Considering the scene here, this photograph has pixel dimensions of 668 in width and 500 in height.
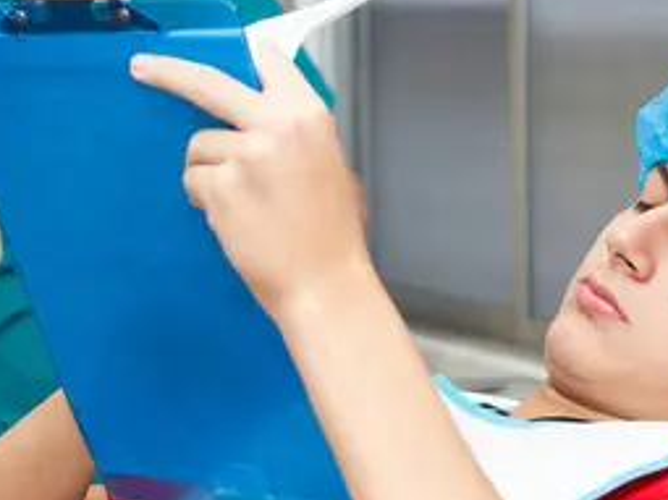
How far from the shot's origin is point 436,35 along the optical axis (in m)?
3.38

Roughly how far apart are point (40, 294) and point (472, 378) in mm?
1732

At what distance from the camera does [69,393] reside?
1186 millimetres

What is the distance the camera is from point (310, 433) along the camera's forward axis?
1158 millimetres

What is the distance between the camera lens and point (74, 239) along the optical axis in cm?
112

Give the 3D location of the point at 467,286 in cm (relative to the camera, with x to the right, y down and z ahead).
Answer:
(23, 6, 335)

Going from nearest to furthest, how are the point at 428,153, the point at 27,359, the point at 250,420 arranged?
the point at 250,420 < the point at 27,359 < the point at 428,153

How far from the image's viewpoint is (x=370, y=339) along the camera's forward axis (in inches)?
38.9

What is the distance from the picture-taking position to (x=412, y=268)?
3.52 meters

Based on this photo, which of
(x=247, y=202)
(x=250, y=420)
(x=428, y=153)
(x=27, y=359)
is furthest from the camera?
(x=428, y=153)

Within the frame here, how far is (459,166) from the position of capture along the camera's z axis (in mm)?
3335

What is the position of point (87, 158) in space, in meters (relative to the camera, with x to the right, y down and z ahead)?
(-0.14, -0.05, 1.07)

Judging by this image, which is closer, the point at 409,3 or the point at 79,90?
the point at 79,90

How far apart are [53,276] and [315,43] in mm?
2365

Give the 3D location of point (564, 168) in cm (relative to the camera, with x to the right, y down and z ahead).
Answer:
(37, -13, 304)

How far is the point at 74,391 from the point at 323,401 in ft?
0.82

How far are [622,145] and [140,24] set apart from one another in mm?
1988

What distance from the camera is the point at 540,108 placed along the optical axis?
3.09 metres

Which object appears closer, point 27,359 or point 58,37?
point 58,37

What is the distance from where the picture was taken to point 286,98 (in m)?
0.99

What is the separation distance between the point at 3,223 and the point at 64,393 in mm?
179

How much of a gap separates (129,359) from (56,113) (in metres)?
0.17

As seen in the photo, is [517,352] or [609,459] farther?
[517,352]
